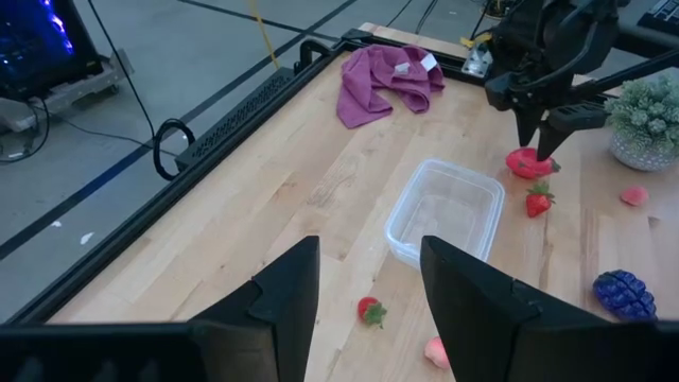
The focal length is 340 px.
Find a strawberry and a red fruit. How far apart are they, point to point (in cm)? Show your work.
Strawberry: at (371, 309), depth ≈ 37.9 cm
Red fruit: at (524, 165), depth ≈ 53.4 cm
Gap across the image ≈ 30.6 cm
Depth gap = 53.4 - 37.9 = 15.5 cm
Distance = √(gap across the image² + depth gap²) = √(30.6² + 15.5²) = 34.3 cm
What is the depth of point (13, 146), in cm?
178.8
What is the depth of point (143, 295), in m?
0.394
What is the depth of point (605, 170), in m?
0.572
